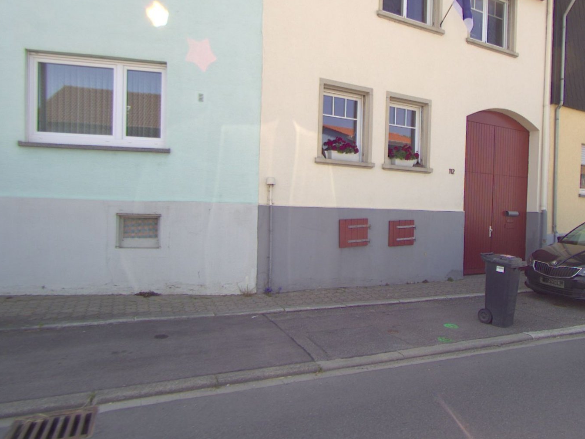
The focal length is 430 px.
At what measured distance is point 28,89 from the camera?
6597 mm

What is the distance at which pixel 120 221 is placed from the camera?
6908mm

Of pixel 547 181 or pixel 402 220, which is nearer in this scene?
pixel 402 220

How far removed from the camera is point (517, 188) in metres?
10.5

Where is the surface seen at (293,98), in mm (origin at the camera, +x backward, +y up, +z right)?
(-7309, 1991, 28)

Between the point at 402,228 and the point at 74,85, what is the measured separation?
6.23m

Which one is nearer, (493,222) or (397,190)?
(397,190)

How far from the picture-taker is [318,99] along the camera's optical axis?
7.43 meters

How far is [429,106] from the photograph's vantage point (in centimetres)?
870

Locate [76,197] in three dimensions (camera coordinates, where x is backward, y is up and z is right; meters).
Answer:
(-6.60, 0.31, -3.20)

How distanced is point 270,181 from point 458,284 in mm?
3889

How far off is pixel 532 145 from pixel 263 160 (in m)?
7.26

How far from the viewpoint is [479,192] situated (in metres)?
9.86

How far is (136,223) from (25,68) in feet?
8.83

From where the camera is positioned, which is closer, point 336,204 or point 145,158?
point 145,158

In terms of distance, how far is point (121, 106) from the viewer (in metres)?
6.81

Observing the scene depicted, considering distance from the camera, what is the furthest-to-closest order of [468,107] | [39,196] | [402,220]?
1. [468,107]
2. [402,220]
3. [39,196]

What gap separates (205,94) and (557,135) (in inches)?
355

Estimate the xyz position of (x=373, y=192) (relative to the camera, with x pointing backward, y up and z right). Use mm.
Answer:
(-8135, 494, 1557)

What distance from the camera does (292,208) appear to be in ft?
24.0

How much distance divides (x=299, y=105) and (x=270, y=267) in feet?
8.82

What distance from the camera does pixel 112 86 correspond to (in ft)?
22.1

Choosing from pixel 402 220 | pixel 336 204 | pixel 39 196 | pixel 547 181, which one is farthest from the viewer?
pixel 547 181
